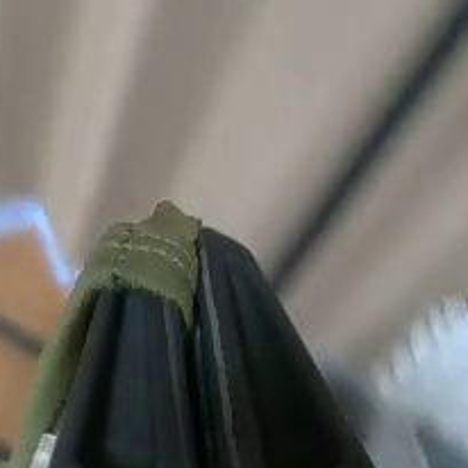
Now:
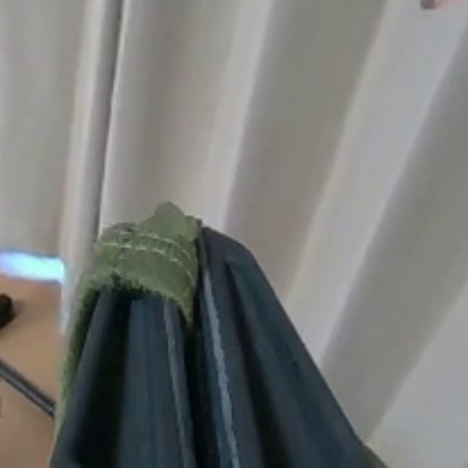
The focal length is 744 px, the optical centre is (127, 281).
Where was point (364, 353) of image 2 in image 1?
[149, 130]
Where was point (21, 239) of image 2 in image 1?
out of view
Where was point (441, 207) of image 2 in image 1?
out of view
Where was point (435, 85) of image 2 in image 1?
out of view
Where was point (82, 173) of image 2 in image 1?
out of view
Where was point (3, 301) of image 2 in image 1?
out of view
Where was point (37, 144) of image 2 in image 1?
out of view
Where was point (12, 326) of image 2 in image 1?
out of view
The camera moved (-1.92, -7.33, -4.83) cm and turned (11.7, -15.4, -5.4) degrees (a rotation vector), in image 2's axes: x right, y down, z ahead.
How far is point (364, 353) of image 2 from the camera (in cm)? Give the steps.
Same point in image 1: (149, 130)
Lens distortion: small
Without the rotation = (149, 130) rotated by (-11.7, 15.4, 5.4) degrees = (361, 294)
Shift in y = 294 − 353 = -59 px
Pixels from centre = 294 − 281 = 13 px
Depth = (focal length × move down − pixels from centre × move ahead) / shift = (744 × (-7.33) − 13 × (-4.83)) / (-59) = (-5453.52 − (-62.79)) / (-59) = -5390.73 / (-59) = 91.4 cm
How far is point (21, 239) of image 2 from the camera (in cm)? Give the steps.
Same point in image 1: out of view, so can't triangulate
Depth by eye ≈ 113.9 cm
